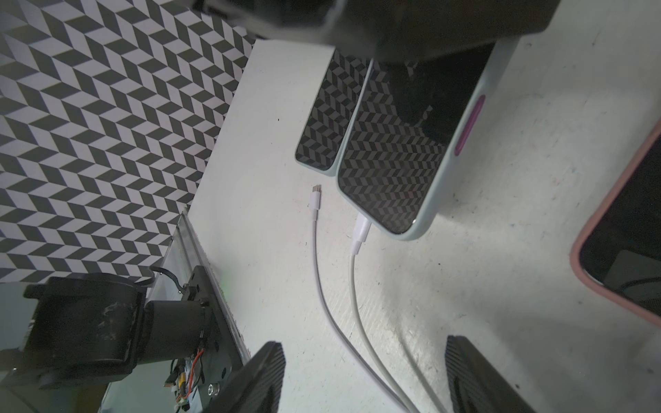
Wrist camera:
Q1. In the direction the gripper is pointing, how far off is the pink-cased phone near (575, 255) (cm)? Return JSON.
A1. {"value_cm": 1.9}

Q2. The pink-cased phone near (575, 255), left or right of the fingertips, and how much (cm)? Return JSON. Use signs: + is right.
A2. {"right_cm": 10.0}

